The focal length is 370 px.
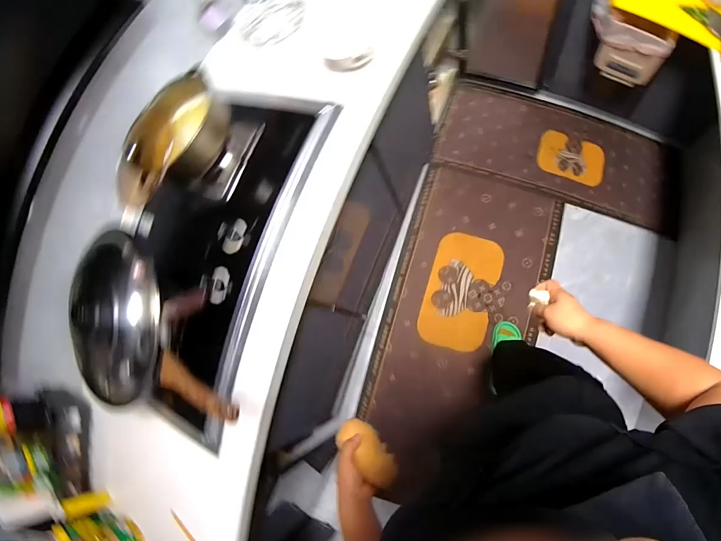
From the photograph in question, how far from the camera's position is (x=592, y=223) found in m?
1.247

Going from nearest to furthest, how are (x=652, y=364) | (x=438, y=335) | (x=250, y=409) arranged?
(x=652, y=364) < (x=250, y=409) < (x=438, y=335)

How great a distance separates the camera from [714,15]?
1.751 feet

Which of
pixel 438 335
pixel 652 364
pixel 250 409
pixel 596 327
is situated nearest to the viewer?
pixel 652 364

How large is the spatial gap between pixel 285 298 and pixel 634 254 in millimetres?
1292

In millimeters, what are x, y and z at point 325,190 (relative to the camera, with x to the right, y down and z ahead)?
(-73, -157, 730)

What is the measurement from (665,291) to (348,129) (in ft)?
4.237

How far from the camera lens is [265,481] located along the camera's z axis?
0.712 m

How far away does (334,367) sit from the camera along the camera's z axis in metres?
1.383

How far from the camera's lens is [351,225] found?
1.515 meters

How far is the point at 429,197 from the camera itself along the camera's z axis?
1.433 m

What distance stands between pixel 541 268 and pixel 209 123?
1.195 metres

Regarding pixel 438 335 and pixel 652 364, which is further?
pixel 438 335

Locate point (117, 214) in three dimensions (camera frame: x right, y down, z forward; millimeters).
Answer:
(-674, -140, 844)

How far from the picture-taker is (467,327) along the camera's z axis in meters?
1.286

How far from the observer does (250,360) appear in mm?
732

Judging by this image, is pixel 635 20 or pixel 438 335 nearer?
pixel 635 20

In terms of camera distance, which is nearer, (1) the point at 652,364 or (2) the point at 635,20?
(1) the point at 652,364

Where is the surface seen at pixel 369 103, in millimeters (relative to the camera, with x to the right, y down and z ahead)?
(8, -356, 744)

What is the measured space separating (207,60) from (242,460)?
3.335ft

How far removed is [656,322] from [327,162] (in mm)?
1257

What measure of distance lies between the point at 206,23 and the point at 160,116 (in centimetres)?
40.8

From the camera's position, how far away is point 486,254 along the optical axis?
1.329m
